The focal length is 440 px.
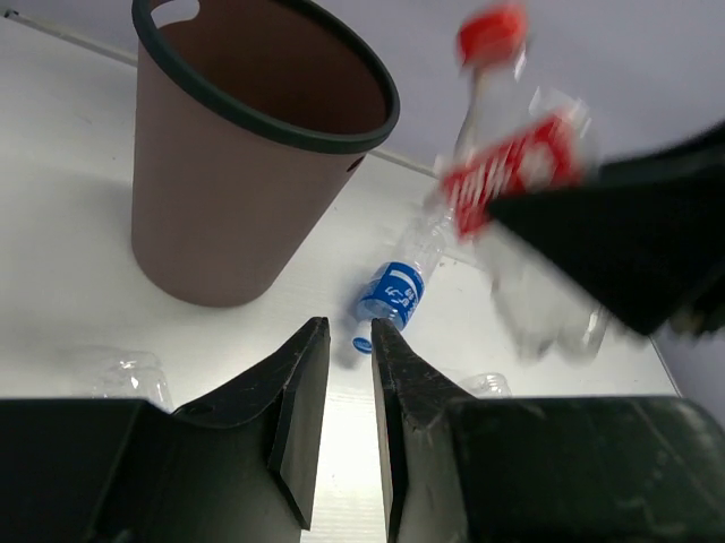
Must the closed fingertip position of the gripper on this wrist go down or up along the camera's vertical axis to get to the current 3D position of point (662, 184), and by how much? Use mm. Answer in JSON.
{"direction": "up", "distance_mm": 48}

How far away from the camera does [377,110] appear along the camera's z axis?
0.363 metres

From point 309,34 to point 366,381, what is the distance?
34.5 centimetres

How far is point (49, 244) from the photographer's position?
404 millimetres

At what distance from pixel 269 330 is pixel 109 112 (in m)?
0.336

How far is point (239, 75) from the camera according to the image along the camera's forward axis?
40.4 centimetres

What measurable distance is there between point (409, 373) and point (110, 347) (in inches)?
14.53

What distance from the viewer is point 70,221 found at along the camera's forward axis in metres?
0.427

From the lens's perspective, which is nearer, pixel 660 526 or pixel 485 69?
pixel 660 526

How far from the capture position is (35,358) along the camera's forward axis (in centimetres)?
34.9

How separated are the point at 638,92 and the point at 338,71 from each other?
60.5 cm

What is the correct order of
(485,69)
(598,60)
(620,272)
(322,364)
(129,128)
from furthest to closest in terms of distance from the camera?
(598,60)
(129,128)
(485,69)
(620,272)
(322,364)

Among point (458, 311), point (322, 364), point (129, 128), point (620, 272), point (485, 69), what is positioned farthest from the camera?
point (458, 311)

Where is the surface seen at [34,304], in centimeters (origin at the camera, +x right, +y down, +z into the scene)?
(-28.0, 2.3, 37.1)

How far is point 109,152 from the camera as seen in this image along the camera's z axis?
49.5 centimetres

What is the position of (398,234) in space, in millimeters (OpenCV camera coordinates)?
(48, -64, 654)

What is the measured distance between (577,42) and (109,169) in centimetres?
67.1

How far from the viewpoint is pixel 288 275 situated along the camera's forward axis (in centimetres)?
51.4

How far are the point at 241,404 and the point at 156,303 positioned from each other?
0.389 meters

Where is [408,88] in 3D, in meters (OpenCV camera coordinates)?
(0.068, -0.300, 0.700)

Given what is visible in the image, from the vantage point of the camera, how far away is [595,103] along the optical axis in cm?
74.8

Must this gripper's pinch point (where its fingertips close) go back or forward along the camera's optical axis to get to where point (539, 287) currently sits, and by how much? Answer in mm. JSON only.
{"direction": "forward", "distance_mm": 51}

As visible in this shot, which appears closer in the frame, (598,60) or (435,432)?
(435,432)

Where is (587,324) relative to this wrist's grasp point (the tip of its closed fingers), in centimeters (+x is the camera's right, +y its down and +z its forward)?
(10.4, 0.4, 4.6)

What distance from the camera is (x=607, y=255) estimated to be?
164 mm

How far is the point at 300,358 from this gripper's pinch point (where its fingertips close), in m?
0.047

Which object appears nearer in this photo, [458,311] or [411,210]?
[458,311]
